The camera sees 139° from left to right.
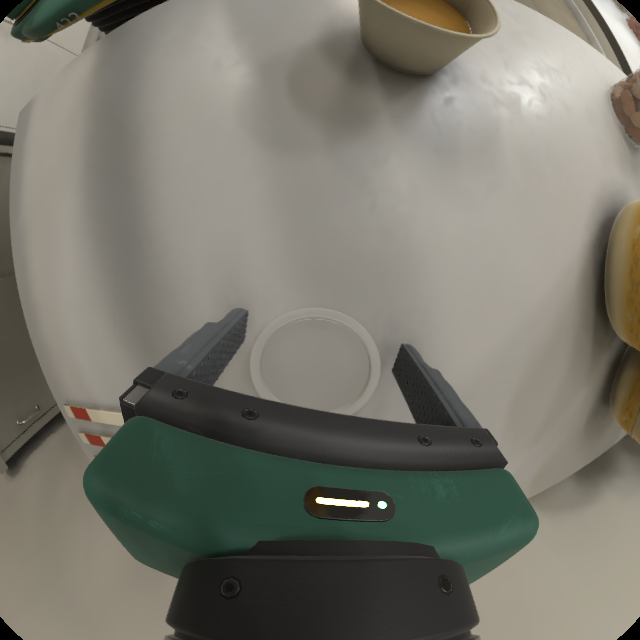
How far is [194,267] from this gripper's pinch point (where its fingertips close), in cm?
11.9

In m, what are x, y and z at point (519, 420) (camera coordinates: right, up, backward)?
(0.245, -0.123, -0.241)

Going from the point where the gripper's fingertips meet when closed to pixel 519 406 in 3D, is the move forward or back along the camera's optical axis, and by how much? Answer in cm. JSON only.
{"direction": "forward", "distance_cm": 5.0}

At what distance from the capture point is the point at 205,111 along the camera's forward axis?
0.153 metres

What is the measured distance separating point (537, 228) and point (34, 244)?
564 millimetres

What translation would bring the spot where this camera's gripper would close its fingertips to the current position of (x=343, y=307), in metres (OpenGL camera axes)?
(0.016, 0.026, -0.017)

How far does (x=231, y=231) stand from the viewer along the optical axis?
0.185m

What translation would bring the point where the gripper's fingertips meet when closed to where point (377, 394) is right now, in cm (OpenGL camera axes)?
(4.9, -5.1, -4.1)

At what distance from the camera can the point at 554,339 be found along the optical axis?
0.686ft

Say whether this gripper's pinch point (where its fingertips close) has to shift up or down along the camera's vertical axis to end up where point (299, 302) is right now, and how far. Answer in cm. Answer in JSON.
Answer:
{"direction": "up", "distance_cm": 2.9}

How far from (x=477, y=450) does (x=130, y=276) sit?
0.270 meters

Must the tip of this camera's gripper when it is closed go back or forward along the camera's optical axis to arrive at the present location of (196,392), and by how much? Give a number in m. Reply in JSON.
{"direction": "back", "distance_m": 0.118}

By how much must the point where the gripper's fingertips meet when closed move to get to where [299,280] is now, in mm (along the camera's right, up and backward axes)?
(-18, 46, -11)

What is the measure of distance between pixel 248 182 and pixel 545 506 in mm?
720

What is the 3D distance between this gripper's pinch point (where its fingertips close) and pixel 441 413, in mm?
97

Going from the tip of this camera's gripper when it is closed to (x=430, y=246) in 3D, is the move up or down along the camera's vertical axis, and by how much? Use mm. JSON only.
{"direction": "up", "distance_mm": 73}

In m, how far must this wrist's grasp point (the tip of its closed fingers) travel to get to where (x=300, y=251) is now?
0.069

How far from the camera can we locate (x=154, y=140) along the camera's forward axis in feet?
0.519

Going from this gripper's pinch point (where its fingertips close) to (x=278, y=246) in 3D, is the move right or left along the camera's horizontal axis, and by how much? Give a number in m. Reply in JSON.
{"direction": "left", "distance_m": 0.033}

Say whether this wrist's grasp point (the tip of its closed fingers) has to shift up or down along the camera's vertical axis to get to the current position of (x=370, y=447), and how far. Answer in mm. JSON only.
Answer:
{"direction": "down", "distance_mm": 17}
